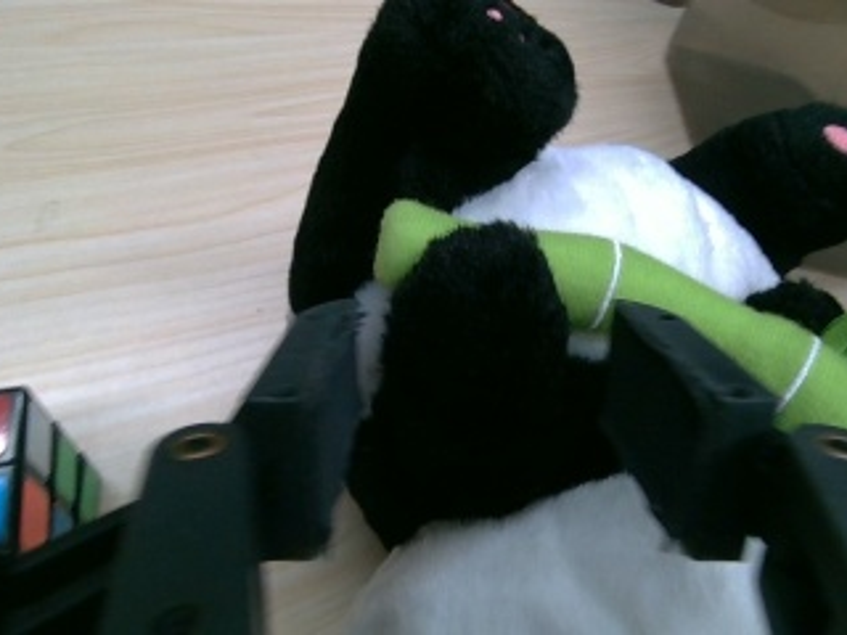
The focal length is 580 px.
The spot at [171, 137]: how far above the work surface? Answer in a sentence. The spot at [171, 137] is 0 millimetres above the work surface.
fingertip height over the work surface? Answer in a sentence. The fingertips are 95 millimetres off the work surface.
